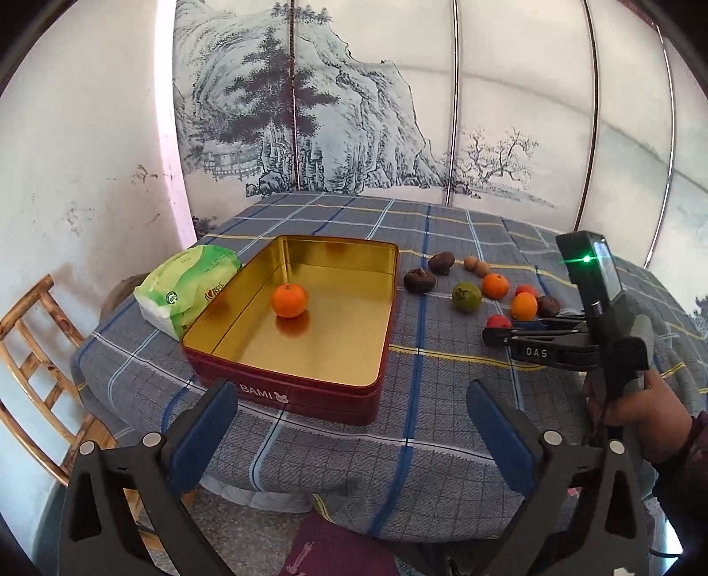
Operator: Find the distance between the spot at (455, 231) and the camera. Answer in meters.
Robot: approx. 0.541 m
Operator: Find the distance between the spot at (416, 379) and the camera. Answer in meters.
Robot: approx. 0.241 m
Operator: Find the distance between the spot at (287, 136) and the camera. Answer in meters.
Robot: approx. 0.741 m
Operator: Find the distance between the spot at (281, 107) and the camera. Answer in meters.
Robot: approx. 0.682 m
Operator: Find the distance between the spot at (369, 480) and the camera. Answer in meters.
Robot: approx. 0.151 m
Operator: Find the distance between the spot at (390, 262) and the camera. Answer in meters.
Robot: approx. 0.372 m
